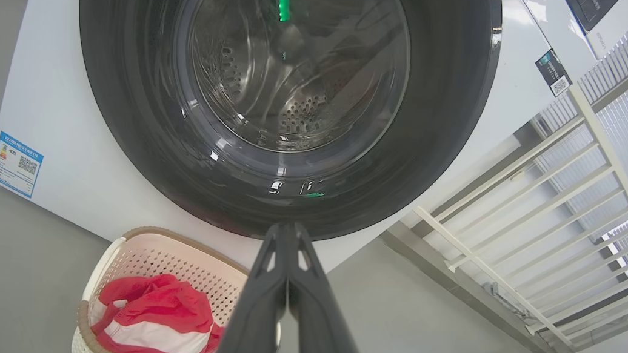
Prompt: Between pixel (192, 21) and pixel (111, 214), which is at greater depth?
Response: pixel (111, 214)

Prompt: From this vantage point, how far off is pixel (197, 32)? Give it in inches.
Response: 14.0 inches

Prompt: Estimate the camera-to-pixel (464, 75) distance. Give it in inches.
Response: 13.8 inches

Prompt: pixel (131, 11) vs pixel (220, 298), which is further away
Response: pixel (220, 298)

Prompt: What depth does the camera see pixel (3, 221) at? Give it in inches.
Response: 16.0 inches

